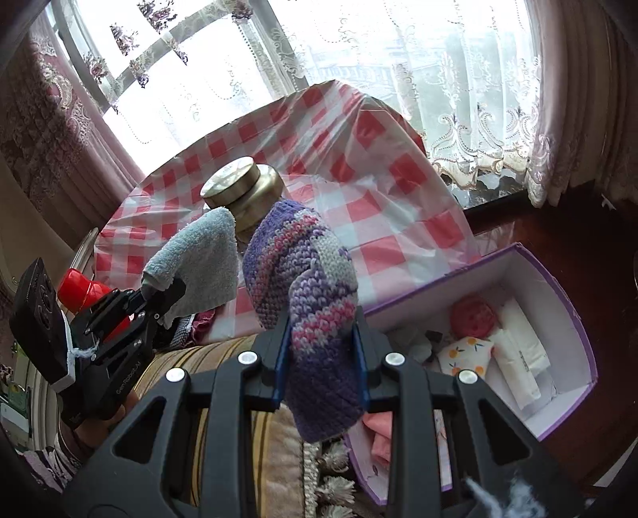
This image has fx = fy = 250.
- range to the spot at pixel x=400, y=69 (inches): 24
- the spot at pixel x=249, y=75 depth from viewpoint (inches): 24
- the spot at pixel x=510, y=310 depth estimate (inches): 11
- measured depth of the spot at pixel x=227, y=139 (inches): 27
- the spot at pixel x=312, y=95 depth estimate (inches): 24
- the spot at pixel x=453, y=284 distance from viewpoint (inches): 12
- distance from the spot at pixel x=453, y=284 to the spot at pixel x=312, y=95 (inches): 24
